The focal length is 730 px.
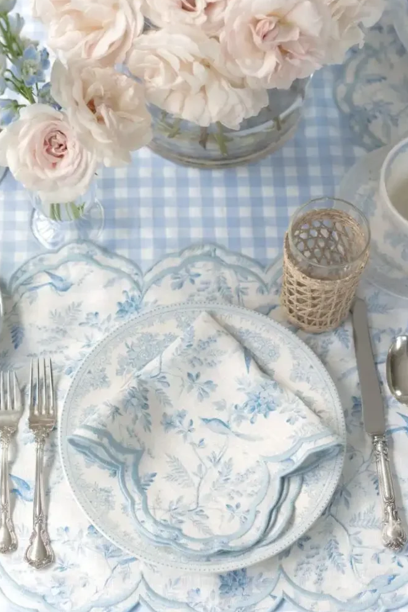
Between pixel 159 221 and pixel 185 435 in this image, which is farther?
pixel 159 221

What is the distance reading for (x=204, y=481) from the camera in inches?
28.4

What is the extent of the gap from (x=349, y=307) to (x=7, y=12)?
452 mm

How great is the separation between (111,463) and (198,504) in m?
0.09

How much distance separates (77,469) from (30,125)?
33cm

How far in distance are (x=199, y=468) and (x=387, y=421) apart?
21cm

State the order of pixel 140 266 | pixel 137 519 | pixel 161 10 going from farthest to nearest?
pixel 140 266
pixel 137 519
pixel 161 10

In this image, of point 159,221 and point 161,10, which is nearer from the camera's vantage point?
point 161,10

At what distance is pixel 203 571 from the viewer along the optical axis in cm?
69

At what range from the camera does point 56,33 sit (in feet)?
1.91

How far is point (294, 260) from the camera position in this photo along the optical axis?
744 mm

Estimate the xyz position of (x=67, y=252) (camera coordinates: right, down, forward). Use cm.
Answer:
(-16, -6, 86)

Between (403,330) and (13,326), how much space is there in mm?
442

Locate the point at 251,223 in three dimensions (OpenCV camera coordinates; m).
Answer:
(0.06, -0.10, 0.88)

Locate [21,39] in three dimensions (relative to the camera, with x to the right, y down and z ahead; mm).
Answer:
(-157, -229, 631)

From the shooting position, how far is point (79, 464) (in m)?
0.72

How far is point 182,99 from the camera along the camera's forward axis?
0.60 m

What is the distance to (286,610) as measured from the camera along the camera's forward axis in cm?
71

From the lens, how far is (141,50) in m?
0.57

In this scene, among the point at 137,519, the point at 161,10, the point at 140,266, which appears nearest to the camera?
the point at 161,10

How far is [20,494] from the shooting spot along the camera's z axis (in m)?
0.75

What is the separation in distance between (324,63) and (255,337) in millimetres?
299
